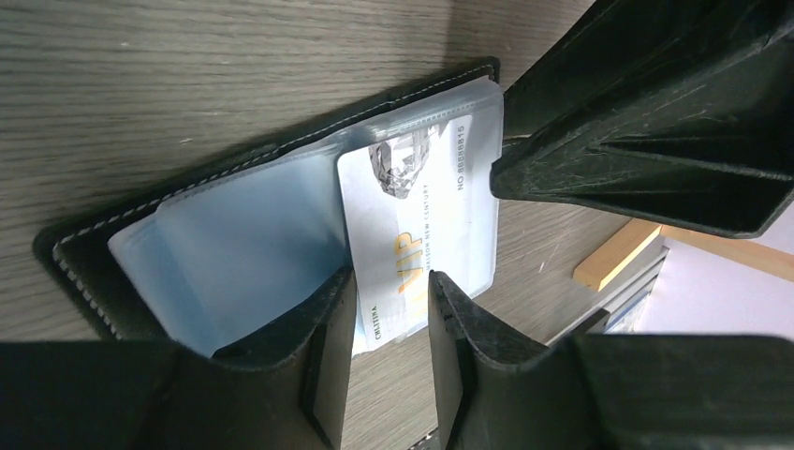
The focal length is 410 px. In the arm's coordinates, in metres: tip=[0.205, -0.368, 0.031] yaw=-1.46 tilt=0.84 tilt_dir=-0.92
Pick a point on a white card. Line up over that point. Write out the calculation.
White card: at (421, 216)
Where the gripper would land: (388, 275)
Offset right in the image ≈ 0.014 m
Offset up in the image ≈ 0.021 m
Image right, in the arm's axes = (cos(yaw), sin(yaw)) = (cos(-1.46), sin(-1.46)) = (0.111, -0.994)
Image up, in the arm's axes = (-sin(yaw), cos(yaw)) = (0.994, 0.111)
Move = offset right × image right + offset up × image up = 0.014 × (0.111, -0.994) + 0.021 × (0.994, 0.111) = (0.022, -0.012) m
Target = tip + move = (0.205, -0.368) + (0.022, -0.012) = (0.227, -0.380) m
Length of the move = √(0.022² + (-0.012)²) = 0.025 m
Lined up before the move (within 0.02 m)? 0.025 ≥ 0.02, so no
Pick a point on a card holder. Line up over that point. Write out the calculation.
Card holder: at (70, 281)
Where the gripper would land: (388, 275)
Offset right in the image ≈ -0.086 m
Offset up in the image ≈ 0.031 m
Image right, in the arm's axes = (cos(yaw), sin(yaw)) = (cos(-1.46), sin(-1.46)) = (0.111, -0.994)
Image up, in the arm's axes = (-sin(yaw), cos(yaw)) = (0.994, 0.111)
Move = offset right × image right + offset up × image up = -0.086 × (0.111, -0.994) + 0.031 × (0.994, 0.111) = (0.021, 0.089) m
Target = tip + move = (0.205, -0.368) + (0.021, 0.089) = (0.226, -0.279) m
Length of the move = √(0.021² + 0.089²) = 0.091 m
Lined up before the move (within 0.02 m)? 0.091 ≥ 0.02, so no
